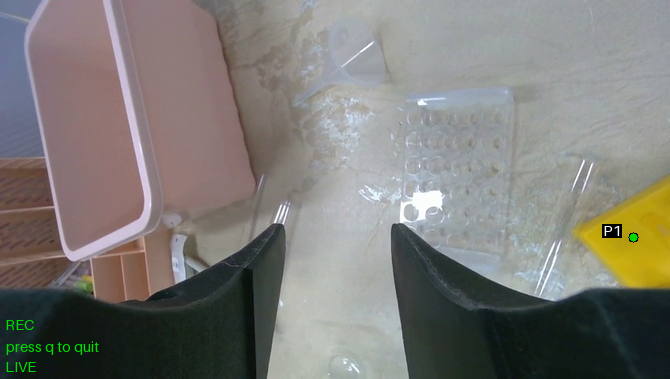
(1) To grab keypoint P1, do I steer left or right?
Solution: Right.
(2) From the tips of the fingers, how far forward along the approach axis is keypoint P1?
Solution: 3.2 cm.
